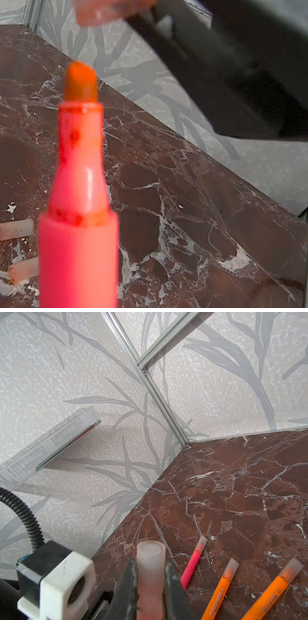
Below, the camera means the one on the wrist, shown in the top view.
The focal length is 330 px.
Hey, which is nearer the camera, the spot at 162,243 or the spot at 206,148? the spot at 162,243
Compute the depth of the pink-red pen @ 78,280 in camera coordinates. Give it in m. 0.052 meters
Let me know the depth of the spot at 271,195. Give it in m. 0.713 meters
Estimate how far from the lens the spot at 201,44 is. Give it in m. 0.084 meters
